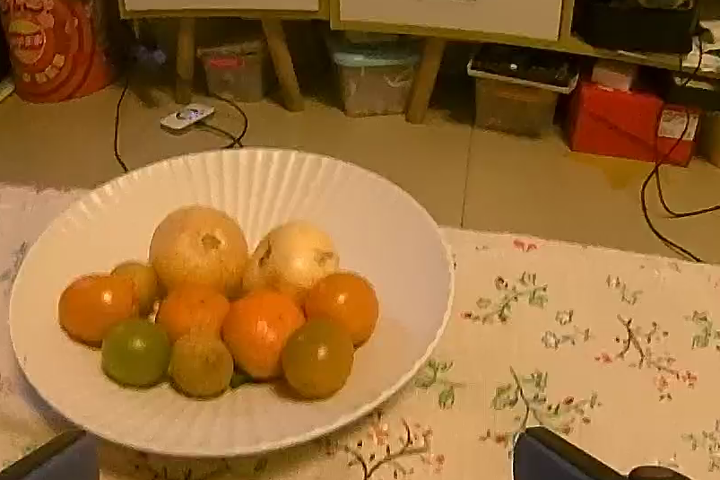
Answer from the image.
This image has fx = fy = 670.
<question>If the image were rotated by four quarter turns, would the yellow-green fruit at pixel <199, 358> sit on the right or left?</question>
<answer>left</answer>
<question>If the yellow-green fruit at pixel <199, 358> must end up exactly halfway across the photo, which way does it travel, left or right?</question>
<answer>right</answer>
